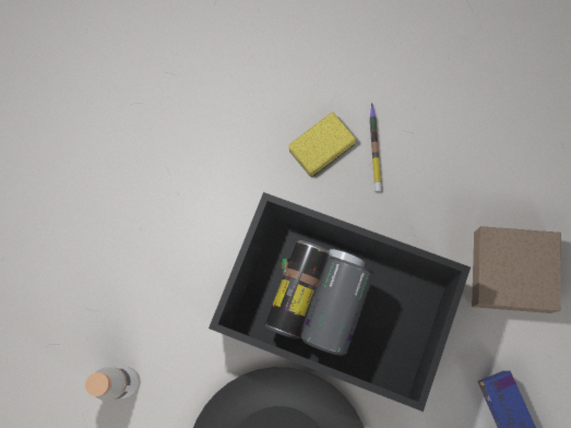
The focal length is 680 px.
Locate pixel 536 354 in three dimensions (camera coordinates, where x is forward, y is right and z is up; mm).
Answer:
(986, 370, -206)

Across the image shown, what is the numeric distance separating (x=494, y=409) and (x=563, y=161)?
399 millimetres

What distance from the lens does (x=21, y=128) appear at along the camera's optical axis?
111.4cm

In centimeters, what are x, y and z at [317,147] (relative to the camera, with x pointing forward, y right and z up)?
(104.6, 4.9, 10.2)

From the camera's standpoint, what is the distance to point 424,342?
1.00 meters

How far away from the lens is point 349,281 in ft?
2.94

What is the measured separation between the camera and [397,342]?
1.00 metres

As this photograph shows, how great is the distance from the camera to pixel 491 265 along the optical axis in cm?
97.3

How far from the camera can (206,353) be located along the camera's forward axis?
1016mm

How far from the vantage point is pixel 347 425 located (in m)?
0.97

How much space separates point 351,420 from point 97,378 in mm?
357

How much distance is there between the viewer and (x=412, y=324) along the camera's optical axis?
1.00m

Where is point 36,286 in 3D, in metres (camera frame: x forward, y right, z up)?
(1.054, -0.382, -0.111)

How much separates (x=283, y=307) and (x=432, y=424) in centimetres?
27.9

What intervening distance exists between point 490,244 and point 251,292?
1.186 ft

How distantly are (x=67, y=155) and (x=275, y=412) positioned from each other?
0.52m

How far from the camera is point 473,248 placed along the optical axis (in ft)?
3.37

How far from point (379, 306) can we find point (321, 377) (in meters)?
0.14
